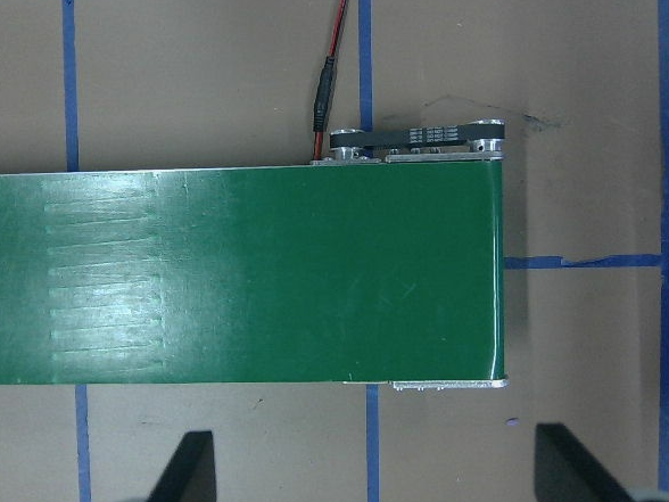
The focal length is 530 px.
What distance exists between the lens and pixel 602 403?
1.400 feet

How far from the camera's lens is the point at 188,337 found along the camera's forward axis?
367 millimetres

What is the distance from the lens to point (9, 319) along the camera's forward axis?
0.369 meters

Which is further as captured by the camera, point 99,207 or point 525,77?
point 525,77

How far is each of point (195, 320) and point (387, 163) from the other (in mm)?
171

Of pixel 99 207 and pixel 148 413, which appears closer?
pixel 99 207

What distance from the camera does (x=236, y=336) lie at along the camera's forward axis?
366 millimetres

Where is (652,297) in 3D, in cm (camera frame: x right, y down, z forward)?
(25.5, 3.7, 42.0)

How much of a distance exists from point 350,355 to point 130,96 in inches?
10.69

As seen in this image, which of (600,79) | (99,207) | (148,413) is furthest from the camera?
(148,413)

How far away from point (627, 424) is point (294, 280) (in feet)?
0.978

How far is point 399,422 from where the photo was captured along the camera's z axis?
43.2cm

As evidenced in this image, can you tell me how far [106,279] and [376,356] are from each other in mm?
195

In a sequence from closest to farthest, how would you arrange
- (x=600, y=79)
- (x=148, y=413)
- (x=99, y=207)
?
1. (x=99, y=207)
2. (x=600, y=79)
3. (x=148, y=413)

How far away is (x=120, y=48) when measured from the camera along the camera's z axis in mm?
421

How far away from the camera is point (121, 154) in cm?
42.6

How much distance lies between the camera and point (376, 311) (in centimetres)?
36.2

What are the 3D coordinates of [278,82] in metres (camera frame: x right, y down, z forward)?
(-0.045, -0.135, 0.418)

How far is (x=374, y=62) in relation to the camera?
41.5cm

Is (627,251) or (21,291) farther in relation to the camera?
(627,251)

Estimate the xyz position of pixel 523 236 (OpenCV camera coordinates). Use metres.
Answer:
(0.151, -0.012, 0.420)

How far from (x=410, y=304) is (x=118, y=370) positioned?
0.208 meters

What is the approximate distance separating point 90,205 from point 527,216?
328 millimetres
